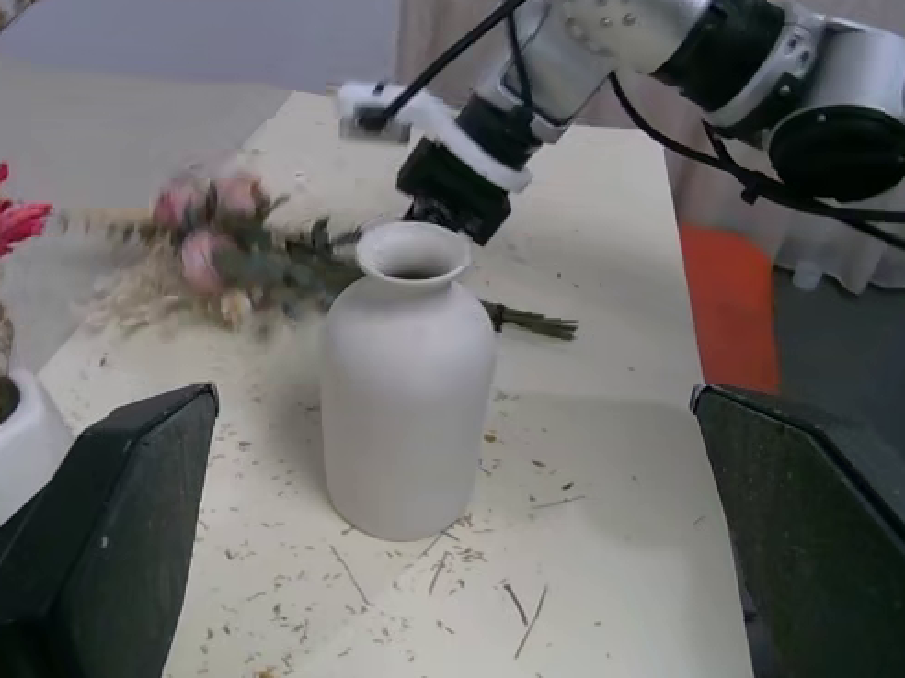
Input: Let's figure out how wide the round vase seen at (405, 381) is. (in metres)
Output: Somewhere near 0.070 metres.
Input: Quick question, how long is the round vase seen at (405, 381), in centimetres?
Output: I make the round vase seen at (405, 381) about 14.4 centimetres.
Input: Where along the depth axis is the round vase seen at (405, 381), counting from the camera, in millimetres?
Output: Maybe 279 millimetres.
